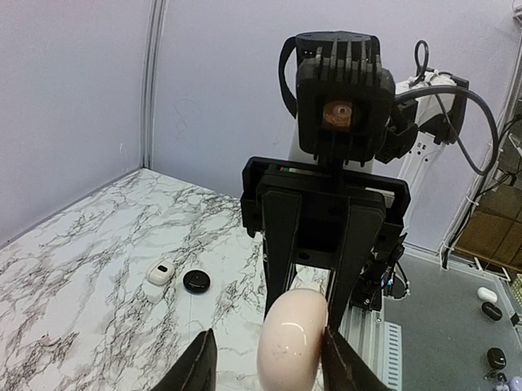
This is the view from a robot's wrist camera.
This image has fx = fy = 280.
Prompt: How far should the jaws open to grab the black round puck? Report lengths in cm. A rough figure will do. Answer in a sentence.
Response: I'd say 5 cm.

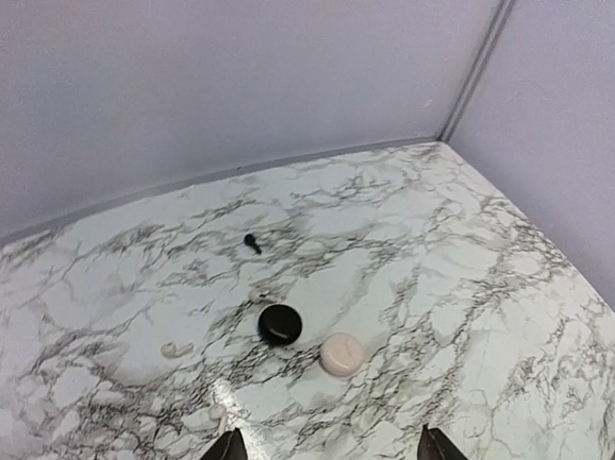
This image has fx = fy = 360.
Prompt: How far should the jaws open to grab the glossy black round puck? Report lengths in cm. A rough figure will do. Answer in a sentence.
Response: I'd say 5 cm.

